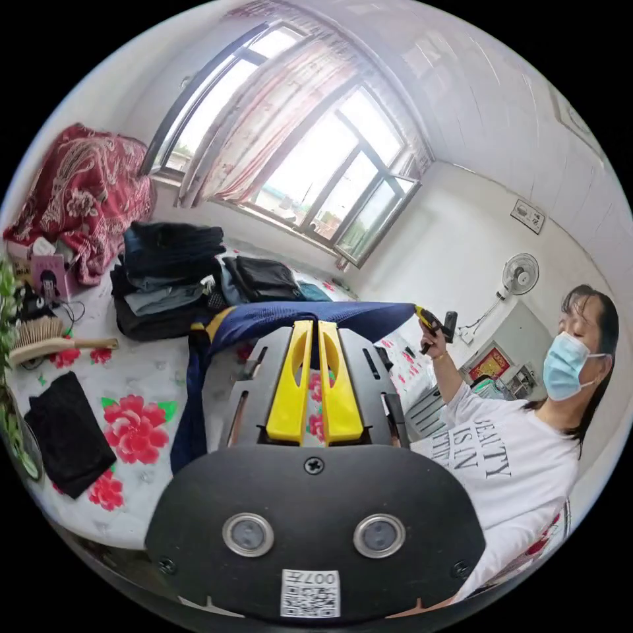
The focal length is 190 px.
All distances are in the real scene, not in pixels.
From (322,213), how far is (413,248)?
122.5 centimetres

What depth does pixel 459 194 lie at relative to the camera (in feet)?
5.07

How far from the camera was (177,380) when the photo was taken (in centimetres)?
44.4

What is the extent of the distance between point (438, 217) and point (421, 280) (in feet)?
2.75

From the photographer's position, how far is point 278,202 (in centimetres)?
172.4

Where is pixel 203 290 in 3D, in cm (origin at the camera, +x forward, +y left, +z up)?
(65.0, 45.8, 12.4)

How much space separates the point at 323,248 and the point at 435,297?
1449 millimetres

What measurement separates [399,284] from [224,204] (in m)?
2.09

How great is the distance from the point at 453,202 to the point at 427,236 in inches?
23.50

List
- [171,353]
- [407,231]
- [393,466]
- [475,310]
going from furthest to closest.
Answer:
[407,231] > [475,310] > [171,353] > [393,466]

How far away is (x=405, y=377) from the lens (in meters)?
1.42

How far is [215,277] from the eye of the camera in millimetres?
635

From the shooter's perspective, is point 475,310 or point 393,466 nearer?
point 393,466

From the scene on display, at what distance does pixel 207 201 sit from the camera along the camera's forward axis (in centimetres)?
115.6

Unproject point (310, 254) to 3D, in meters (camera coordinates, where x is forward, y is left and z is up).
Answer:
(2.123, 0.100, 0.802)

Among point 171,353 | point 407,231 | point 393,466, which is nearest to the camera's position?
point 393,466

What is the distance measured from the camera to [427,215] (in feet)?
6.15

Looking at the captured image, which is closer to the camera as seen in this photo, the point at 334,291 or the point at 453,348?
the point at 453,348

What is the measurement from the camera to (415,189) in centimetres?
169.9

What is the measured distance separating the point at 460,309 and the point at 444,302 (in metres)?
0.20

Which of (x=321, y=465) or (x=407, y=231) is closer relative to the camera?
(x=321, y=465)

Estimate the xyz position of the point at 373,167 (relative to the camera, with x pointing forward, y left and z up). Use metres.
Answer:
(1.910, -0.735, 2.065)

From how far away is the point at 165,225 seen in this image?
378 millimetres
